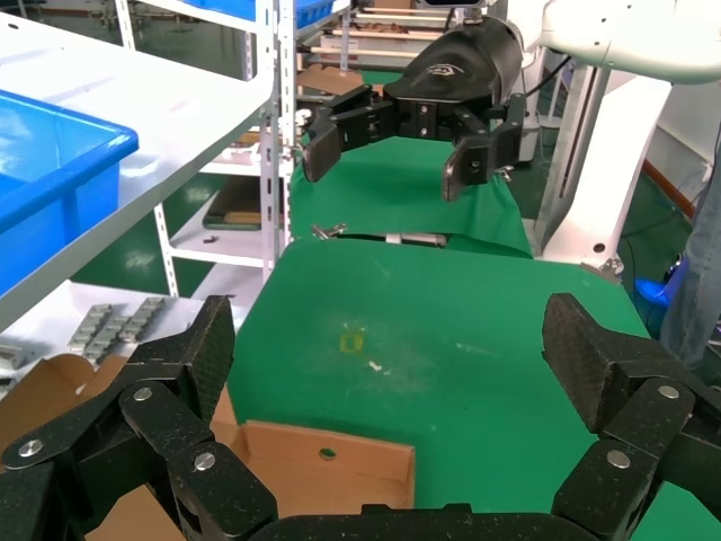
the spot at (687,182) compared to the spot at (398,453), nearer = the spot at (398,453)
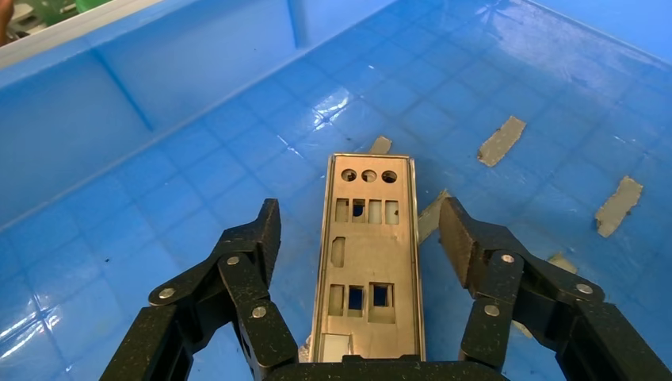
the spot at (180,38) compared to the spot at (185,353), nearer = the spot at (185,353)
